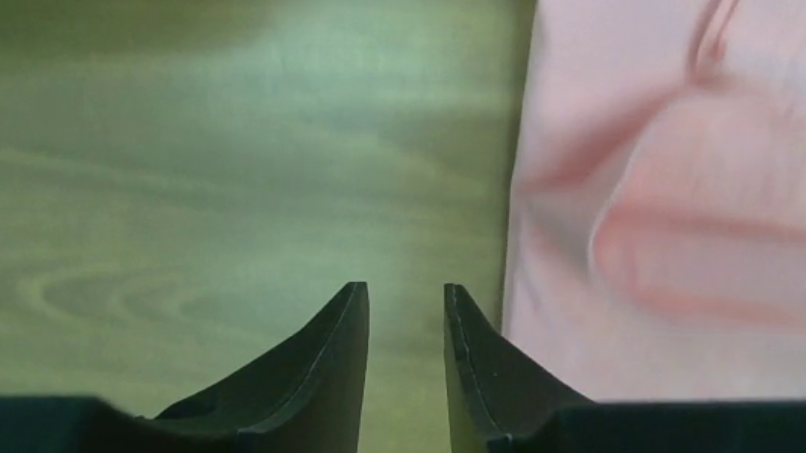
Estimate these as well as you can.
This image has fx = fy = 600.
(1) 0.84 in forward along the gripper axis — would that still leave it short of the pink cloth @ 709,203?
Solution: yes
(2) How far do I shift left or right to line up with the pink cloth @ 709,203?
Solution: 10.1 cm right, roughly.
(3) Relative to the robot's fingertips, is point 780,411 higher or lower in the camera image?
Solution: Point 780,411 is lower in the camera image.
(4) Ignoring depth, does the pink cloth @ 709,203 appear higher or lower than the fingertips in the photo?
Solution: The pink cloth @ 709,203 is higher in the photo.
